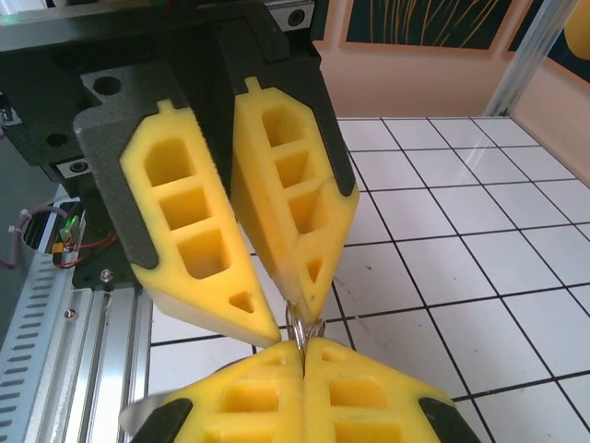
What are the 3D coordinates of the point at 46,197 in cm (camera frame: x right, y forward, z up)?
(-32.0, 46.5, 3.5)

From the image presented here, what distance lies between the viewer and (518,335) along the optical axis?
40.3cm

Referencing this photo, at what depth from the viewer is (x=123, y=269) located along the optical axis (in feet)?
1.29

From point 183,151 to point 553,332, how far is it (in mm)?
476

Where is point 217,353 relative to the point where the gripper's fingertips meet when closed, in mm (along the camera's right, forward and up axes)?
(-77, 258, -89)

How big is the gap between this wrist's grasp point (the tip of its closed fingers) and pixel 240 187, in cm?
5.3

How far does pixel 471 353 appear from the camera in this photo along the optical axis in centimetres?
38.1

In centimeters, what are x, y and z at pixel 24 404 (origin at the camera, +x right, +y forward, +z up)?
(-22.7, 30.3, -15.0)

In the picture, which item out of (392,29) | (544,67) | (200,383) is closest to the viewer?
(200,383)

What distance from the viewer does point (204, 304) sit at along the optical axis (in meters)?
0.08

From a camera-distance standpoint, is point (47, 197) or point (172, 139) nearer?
point (172, 139)

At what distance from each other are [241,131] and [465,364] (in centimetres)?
37.5

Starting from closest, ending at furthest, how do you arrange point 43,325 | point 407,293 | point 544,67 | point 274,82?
point 274,82, point 43,325, point 407,293, point 544,67

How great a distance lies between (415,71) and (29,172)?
0.69 metres

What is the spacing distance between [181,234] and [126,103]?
0.03 meters

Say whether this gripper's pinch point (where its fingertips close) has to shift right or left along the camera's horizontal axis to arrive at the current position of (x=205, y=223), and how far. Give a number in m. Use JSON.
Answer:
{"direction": "left", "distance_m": 0.023}

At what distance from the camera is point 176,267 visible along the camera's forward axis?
0.08 m

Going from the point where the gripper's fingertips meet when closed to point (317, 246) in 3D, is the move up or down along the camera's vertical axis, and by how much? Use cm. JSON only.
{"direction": "up", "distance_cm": 2.9}

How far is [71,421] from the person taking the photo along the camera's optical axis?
29.8 centimetres

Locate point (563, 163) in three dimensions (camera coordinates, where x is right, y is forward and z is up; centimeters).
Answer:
(49.9, 66.9, 11.4)

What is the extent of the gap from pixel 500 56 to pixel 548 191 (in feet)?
1.07

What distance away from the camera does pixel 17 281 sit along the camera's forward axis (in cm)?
38.0

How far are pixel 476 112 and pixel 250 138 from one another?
0.89 meters

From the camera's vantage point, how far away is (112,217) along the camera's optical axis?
0.08 metres

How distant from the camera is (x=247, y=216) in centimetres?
11.6

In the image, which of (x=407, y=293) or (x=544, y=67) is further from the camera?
(x=544, y=67)

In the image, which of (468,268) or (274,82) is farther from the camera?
(468,268)
